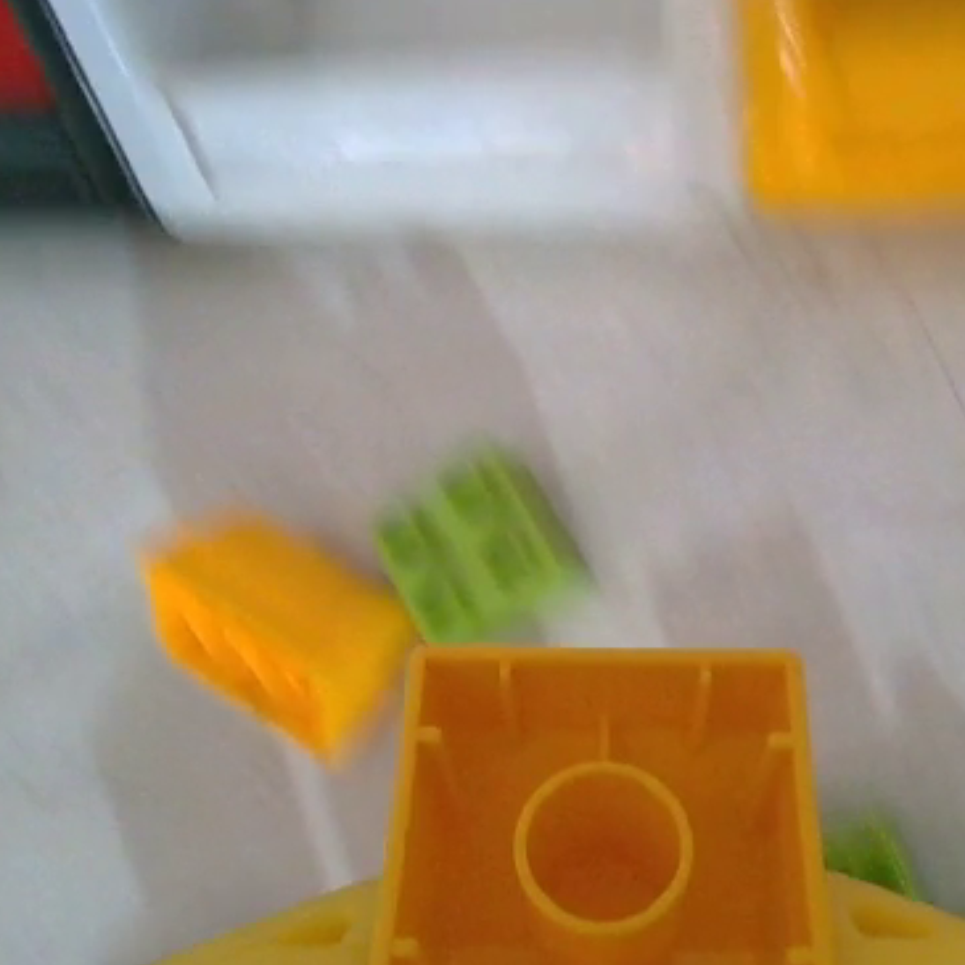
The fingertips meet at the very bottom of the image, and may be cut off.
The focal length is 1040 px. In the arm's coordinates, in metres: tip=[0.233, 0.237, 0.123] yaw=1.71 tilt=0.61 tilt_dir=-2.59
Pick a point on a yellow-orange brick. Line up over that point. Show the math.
Yellow-orange brick: at (604, 860)
Going straight down, the gripper lands at: (599, 937)
Offset right in the picture: about 0.003 m
Offset up in the picture: about 0.009 m
Picture right, in the arm's axes = (cos(yaw), sin(yaw)) = (cos(1.71), sin(1.71)) = (-0.139, 0.990)
Picture up, in the arm's axes = (-sin(yaw), cos(yaw)) = (-0.990, -0.139)
Move = offset right * picture right + offset up * picture up = 0.003 * (-0.139, 0.990) + 0.009 * (-0.990, -0.139) = (-0.009, 0.002) m
New position = tip + move = (0.233, 0.237) + (-0.009, 0.002) = (0.224, 0.239) m
Distance to move = sqrt((-0.009)^2 + 0.002^2) = 0.009 m
Lined up to begin with (within 0.02 m)? 0.009 < 0.02, so yes
